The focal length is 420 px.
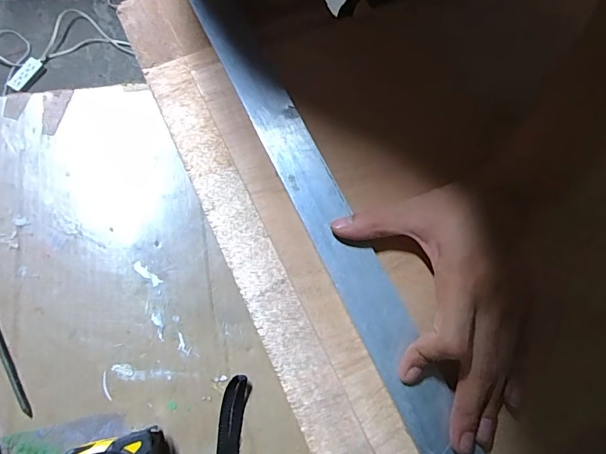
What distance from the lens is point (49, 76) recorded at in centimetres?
121.9

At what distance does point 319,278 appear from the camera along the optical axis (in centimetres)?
30.5

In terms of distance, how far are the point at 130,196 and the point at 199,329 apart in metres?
0.118

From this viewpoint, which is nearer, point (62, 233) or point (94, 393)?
point (94, 393)

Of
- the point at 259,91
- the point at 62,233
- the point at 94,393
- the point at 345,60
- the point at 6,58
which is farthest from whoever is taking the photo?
the point at 6,58

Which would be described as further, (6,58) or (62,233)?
(6,58)

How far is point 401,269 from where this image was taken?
31.5 centimetres

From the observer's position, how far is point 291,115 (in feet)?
1.109

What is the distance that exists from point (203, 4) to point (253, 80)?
0.300 feet

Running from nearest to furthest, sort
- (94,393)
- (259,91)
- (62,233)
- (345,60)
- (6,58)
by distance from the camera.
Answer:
(94,393) → (62,233) → (259,91) → (345,60) → (6,58)

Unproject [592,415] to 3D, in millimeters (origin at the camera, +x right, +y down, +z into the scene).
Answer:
(191, 125, 295)

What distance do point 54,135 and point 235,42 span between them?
16.9cm

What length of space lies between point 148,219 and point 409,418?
230mm

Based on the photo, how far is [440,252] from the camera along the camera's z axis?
0.288 meters

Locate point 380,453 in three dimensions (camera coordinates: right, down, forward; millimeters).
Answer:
(49, 144, 273)

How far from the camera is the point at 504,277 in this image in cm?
28.3

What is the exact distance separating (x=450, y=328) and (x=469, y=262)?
0.045 metres

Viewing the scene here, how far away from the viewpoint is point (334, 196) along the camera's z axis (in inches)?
12.66

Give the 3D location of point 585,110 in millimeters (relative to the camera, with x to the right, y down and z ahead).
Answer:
(192, -79, 303)

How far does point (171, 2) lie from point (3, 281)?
274 mm

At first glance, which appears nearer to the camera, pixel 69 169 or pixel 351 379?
pixel 351 379

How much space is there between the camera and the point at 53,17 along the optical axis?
1297 millimetres

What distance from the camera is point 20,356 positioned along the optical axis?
27.9cm
